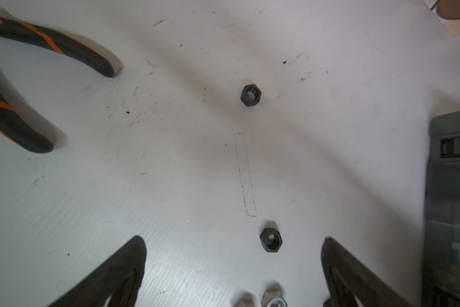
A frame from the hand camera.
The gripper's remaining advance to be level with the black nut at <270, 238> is 2.9 inches.
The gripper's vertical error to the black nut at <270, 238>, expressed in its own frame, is 3.4 inches down.
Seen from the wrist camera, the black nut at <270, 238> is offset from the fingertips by 1.7 inches right.
